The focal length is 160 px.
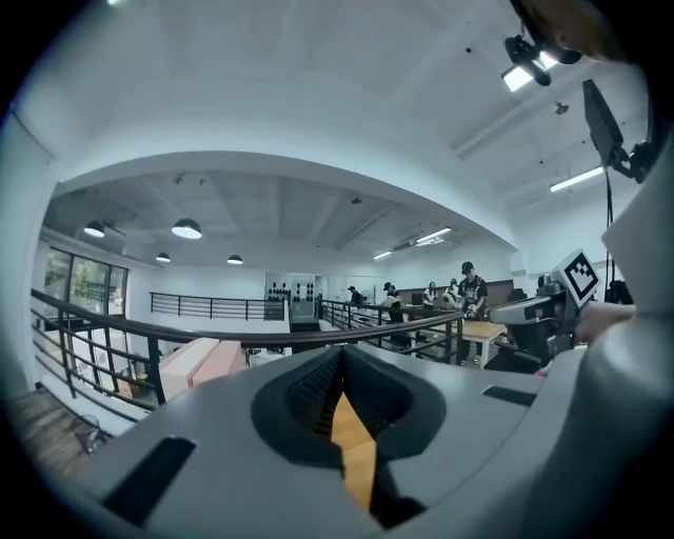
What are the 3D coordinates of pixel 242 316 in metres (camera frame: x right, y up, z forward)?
(-3.792, -1.929, 5.676)

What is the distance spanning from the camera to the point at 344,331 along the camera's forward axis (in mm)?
983

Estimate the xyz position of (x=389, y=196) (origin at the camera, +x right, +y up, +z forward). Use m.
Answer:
(0.485, 0.681, 1.394)

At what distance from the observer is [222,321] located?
530.5 cm

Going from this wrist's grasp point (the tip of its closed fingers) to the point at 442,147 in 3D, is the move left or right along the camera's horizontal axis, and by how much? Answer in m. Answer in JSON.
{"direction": "right", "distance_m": 1.563}

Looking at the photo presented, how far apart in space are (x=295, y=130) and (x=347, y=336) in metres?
1.562

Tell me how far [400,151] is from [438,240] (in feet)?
12.345

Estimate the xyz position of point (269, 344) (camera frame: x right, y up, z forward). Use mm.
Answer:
(-381, -426, 795)

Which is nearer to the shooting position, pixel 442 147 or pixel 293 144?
pixel 293 144

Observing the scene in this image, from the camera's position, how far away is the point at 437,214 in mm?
1643

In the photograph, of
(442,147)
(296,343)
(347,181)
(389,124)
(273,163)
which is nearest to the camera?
(296,343)

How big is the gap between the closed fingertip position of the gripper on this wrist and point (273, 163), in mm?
1276

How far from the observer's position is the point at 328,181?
1207mm

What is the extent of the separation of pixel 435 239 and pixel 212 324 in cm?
845.3

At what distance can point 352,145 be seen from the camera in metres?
1.150

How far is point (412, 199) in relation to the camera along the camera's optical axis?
141.1 cm

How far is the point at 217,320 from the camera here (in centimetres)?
523.4

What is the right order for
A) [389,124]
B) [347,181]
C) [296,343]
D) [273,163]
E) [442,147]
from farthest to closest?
[442,147] > [389,124] > [347,181] > [273,163] > [296,343]

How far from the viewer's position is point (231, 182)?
112.03 inches

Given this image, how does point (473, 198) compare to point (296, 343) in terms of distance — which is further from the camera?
point (473, 198)

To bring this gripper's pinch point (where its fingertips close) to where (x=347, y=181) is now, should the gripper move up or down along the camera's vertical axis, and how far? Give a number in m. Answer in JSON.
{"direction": "up", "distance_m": 0.763}

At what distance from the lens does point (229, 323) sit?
5.386 metres

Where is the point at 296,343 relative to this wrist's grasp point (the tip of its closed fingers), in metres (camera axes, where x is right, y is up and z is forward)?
(-0.245, -0.381, 0.738)

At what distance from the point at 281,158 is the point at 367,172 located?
25.78 inches

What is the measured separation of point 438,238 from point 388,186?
153.40 inches

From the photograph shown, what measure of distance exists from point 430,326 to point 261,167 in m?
1.854

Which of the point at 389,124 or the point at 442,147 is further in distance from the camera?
the point at 442,147
